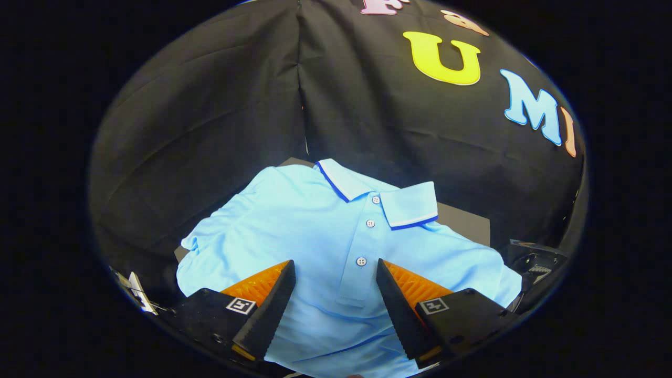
(1) Estimate the distance between the camera and the grey board near 467,223.
Solution: 183 millimetres from the camera.
(2) How far is the light blue polo shirt near 315,226 from where the picture was taken?
Solution: About 180 millimetres from the camera.
(3) Find the distance between pixel 225,93 and the camera.
Solution: Around 389 millimetres.
